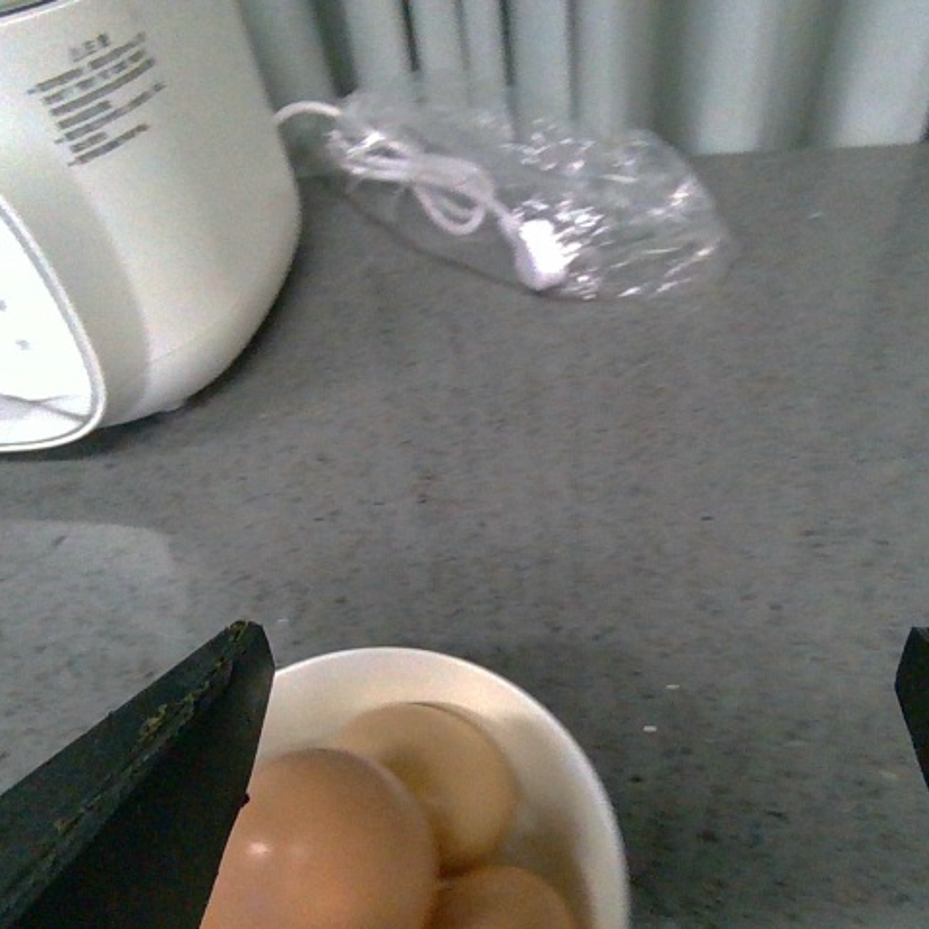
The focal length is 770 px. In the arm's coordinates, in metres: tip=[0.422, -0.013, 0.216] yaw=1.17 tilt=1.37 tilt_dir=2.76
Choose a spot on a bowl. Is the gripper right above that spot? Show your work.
Bowl: at (568, 792)
Where the gripper would land: (590, 906)
Gap right in the image ≈ -0.004 m
Gap up in the image ≈ 0.024 m
Image right, in the arm's axes = (cos(yaw), sin(yaw)) = (cos(1.17), sin(1.17)) = (0.390, 0.921)
Image up, in the arm's axes = (-sin(yaw), cos(yaw)) = (-0.921, 0.390)
Move = gap right × image right + gap up × image up = -0.004 × (0.390, 0.921) + 0.024 × (-0.921, 0.390) = (-0.024, 0.006) m
Target = tip + move = (0.422, -0.013) + (-0.024, 0.006) = (0.398, -0.007) m
Length of the move = √((-0.024)² + 0.006²) = 0.025 m
Lined up (within 0.02 m)? 0.025 ≥ 0.02, so no
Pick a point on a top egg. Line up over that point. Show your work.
Top egg: at (326, 852)
Where the gripper would land: (590, 906)
Gap right in the image ≈ -0.046 m
Gap up in the image ≈ -0.003 m
Image right, in the arm's axes = (cos(yaw), sin(yaw)) = (cos(1.17), sin(1.17)) = (0.390, 0.921)
Image up, in the arm's axes = (-sin(yaw), cos(yaw)) = (-0.921, 0.390)
Move = gap right × image right + gap up × image up = -0.046 × (0.390, 0.921) + (-0.003) × (-0.921, 0.390) = (-0.015, -0.044) m
Target = tip + move = (0.422, -0.013) + (-0.015, -0.044) = (0.407, -0.057) m
Length of the move = √((-0.015)² + (-0.044)²) = 0.046 m
Already lined up (within 0.02 m)? 0.046 ≥ 0.02, so no
